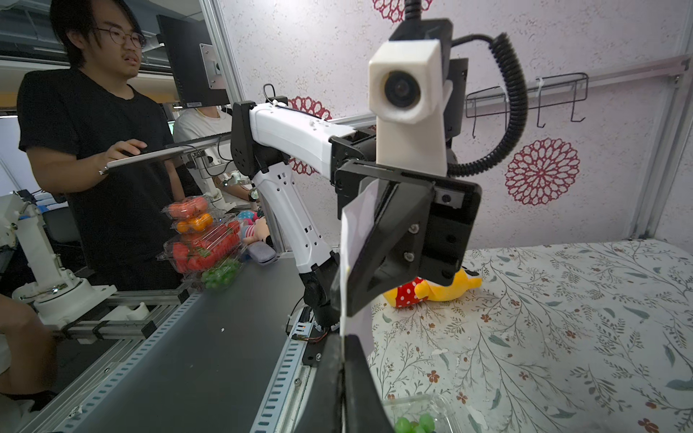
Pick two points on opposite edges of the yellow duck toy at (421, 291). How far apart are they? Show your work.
Physical size: about 19.3 cm
Endpoints: (387, 300), (480, 277)
Apparent size = sqrt((480 - 387)^2 + (300 - 277)^2) = 96 px
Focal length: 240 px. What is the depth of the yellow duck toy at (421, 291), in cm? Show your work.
Depth = focal length * physical size / apparent size = 240 * 19.3 / 96 = 48.2 cm
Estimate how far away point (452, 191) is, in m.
0.148
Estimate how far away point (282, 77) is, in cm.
66.4
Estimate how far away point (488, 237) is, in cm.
73.5
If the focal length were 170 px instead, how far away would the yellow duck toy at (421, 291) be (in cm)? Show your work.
Depth = focal length * physical size / apparent size = 170 * 19.3 / 96 = 34.2 cm
